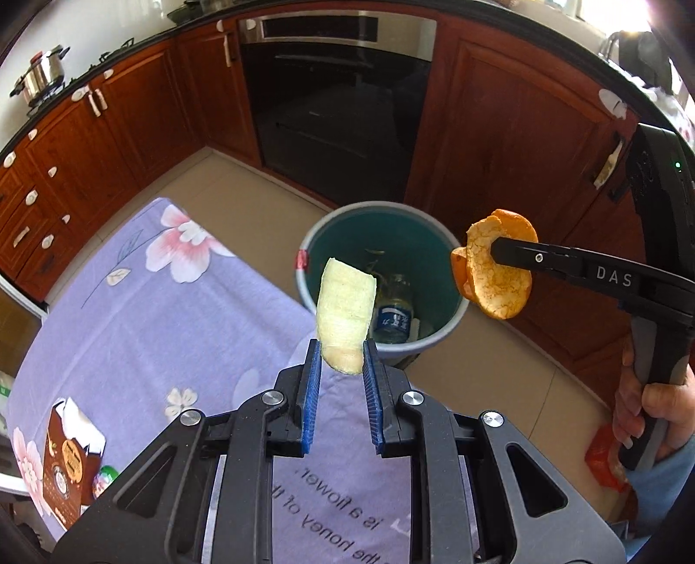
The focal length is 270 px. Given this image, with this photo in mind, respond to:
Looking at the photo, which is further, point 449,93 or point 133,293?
point 449,93

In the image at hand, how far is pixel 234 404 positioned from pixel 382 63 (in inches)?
23.42

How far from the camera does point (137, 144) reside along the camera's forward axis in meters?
0.832

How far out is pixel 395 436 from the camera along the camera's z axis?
63 millimetres

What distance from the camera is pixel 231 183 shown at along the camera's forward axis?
1.081 meters

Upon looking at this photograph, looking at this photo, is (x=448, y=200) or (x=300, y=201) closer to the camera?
(x=448, y=200)

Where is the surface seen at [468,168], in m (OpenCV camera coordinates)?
(0.259, -0.228, 0.455)

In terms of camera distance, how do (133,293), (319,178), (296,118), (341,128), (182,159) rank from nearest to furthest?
(133,293), (341,128), (296,118), (319,178), (182,159)

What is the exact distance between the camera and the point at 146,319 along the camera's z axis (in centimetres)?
24.3

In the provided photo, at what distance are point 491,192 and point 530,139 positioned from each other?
0.493 feet

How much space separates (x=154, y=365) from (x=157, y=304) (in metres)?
0.072

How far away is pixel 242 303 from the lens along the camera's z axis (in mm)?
255

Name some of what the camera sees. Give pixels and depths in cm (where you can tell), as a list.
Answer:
- pale banana peel (346, 315)
- desk (130, 304): 25.2 cm
- trash bucket (311, 243): 36.7 cm

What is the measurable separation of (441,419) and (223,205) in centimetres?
113.9

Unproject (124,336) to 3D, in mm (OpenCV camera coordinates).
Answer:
(-249, 63, 231)

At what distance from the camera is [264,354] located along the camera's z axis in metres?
0.230

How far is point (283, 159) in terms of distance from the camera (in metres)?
0.867

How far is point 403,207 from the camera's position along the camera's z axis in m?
0.395
